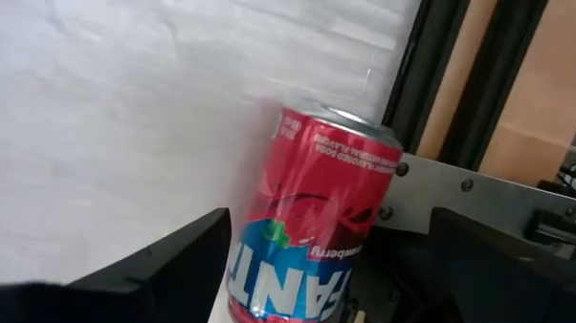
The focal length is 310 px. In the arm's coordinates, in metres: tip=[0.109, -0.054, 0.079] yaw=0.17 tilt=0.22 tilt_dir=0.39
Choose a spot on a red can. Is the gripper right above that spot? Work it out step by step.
Red can: at (315, 220)
Going straight down, the gripper lands at: (316, 199)
Error right in the image ≈ -0.001 m
Error up in the image ≈ -0.010 m
Image right, in the arm's axes = (cos(yaw), sin(yaw)) = (cos(0.17), sin(0.17)) = (0.986, 0.169)
Image up, in the arm's axes = (-sin(yaw), cos(yaw)) = (-0.169, 0.986)
Move = error right × image right + error up × image up = -0.001 × (0.986, 0.169) + (-0.010) × (-0.169, 0.986) = (0.001, -0.010) m
Goal = tip + move = (0.109, -0.054) + (0.001, -0.010) = (0.110, -0.064) m
Length of the move = √(0.001² + (-0.010)²) = 0.010 m
Lined up (within 0.02 m)? 0.010 < 0.02, so yes
